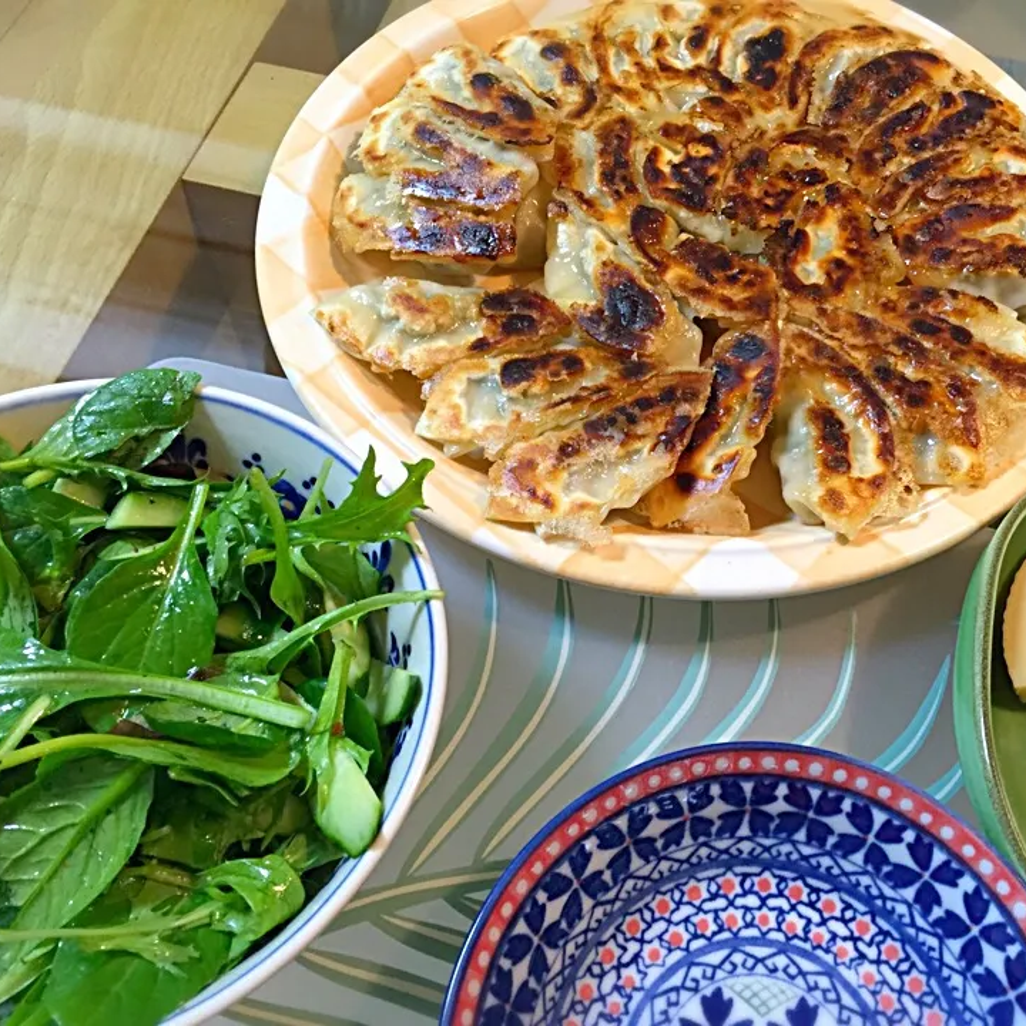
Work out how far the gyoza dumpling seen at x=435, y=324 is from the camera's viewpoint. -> 49.2 cm
